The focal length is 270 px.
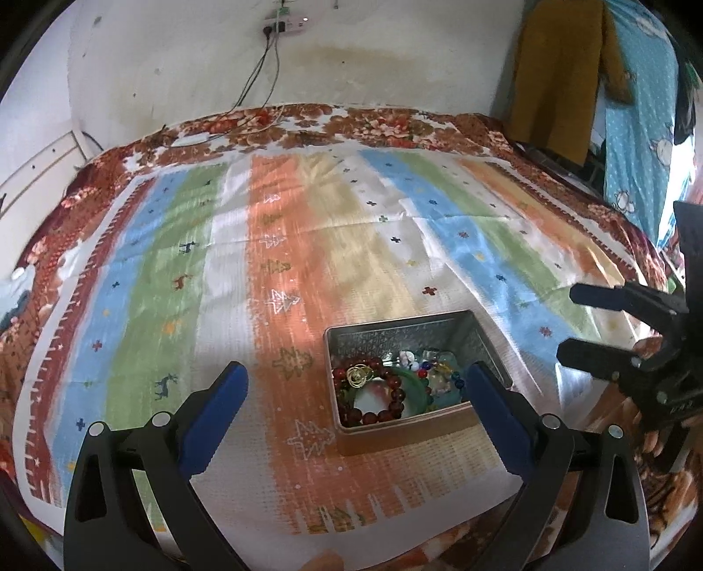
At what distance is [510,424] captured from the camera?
0.225 feet

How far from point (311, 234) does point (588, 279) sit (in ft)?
1.910

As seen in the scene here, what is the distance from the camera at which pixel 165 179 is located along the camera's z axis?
0.555 m

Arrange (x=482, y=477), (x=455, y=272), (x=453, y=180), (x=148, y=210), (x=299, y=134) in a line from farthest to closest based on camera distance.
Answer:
(x=299, y=134), (x=453, y=180), (x=148, y=210), (x=455, y=272), (x=482, y=477)

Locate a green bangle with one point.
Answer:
(418, 390)

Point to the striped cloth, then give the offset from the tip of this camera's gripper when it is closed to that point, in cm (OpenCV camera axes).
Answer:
[166,272], offset (-28.1, -6.0, 19.8)

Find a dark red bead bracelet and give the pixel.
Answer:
(382,413)

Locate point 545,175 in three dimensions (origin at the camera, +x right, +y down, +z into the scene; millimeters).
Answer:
(803, -488, 864)

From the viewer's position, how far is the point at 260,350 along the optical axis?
263 millimetres

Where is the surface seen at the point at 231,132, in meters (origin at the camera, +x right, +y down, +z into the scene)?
(-0.441, -0.556, 0.765)

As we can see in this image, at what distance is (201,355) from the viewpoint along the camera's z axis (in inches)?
9.68

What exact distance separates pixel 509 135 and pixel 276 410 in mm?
1388

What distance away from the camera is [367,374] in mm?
250

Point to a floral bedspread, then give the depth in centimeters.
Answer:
[373, 127], 88.3 centimeters

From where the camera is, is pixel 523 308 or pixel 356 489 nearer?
pixel 356 489

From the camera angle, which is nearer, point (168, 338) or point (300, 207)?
point (168, 338)

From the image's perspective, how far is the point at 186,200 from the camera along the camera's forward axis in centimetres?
48.0

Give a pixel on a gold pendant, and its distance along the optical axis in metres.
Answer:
(358,374), 0.247 metres

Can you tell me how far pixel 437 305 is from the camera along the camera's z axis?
13.29 inches

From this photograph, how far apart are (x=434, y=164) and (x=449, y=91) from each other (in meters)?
0.669

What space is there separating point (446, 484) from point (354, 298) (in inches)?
9.23

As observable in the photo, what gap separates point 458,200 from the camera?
572 mm

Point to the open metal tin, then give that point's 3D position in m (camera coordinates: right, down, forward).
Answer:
(483, 338), at (0.114, 0.043, 0.220)
